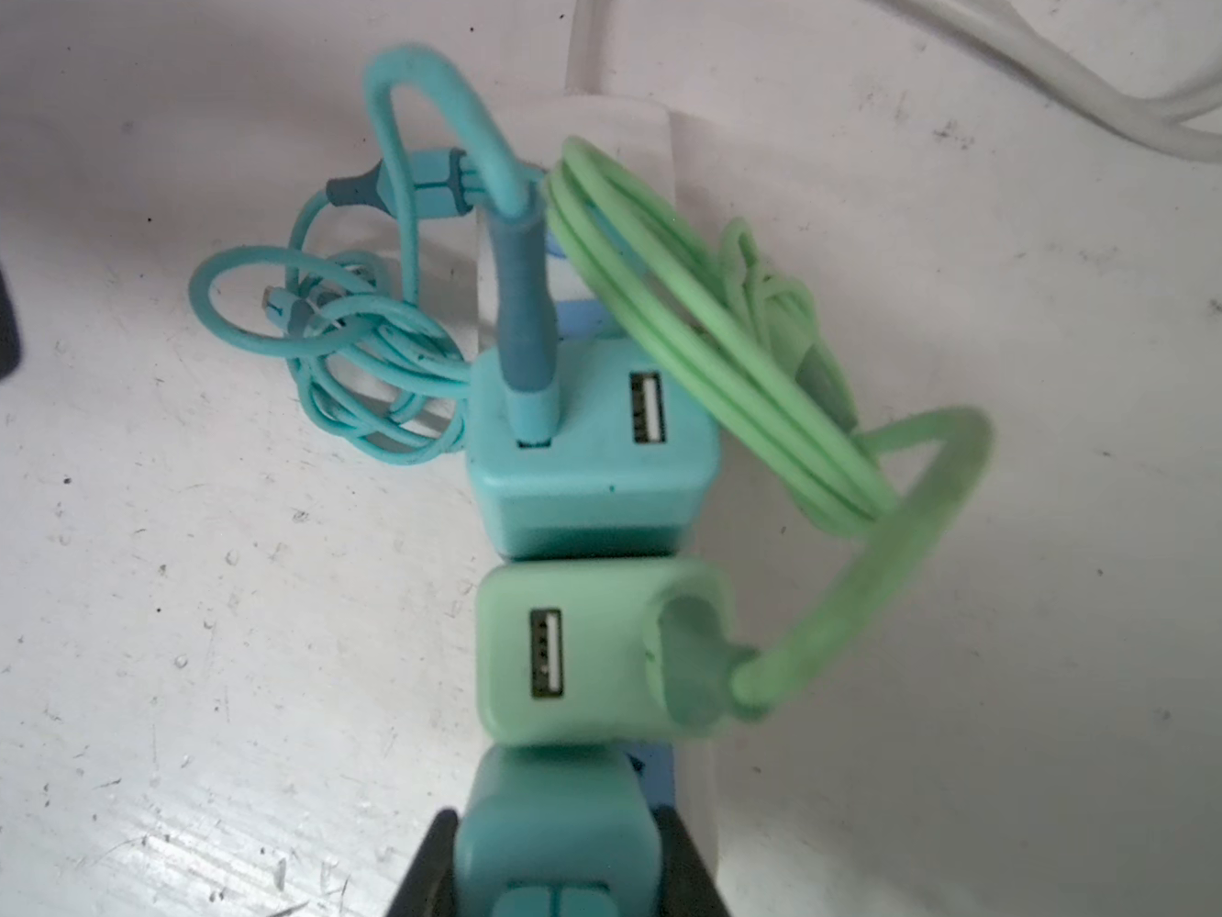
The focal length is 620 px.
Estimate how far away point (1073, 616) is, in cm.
16.1
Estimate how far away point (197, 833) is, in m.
0.162
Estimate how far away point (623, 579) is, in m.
0.094
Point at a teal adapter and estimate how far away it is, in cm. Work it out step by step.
Pixel: (604, 491)
Edge pixels: (466, 452), (718, 443)
Apparent span = sqrt((718 - 466)**2 + (452 - 443)**2) = 252 px
Real span ~ 3.8 cm
Depth = focal length * real span / apparent span = 620 * 3.8 / 252 = 9.3 cm
